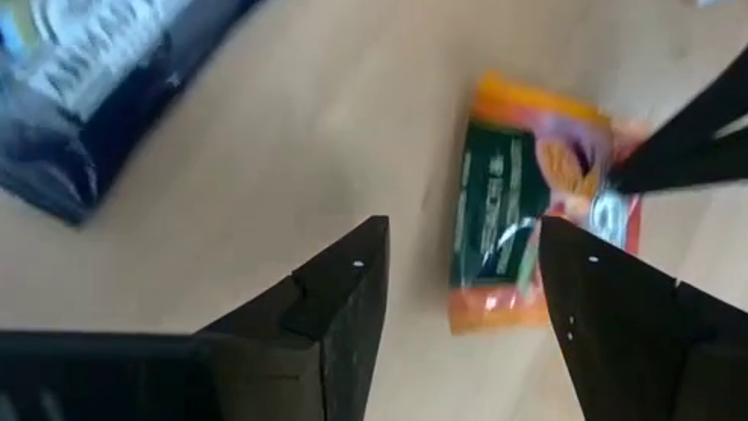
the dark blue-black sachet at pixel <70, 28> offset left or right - Left by 6.8 cm
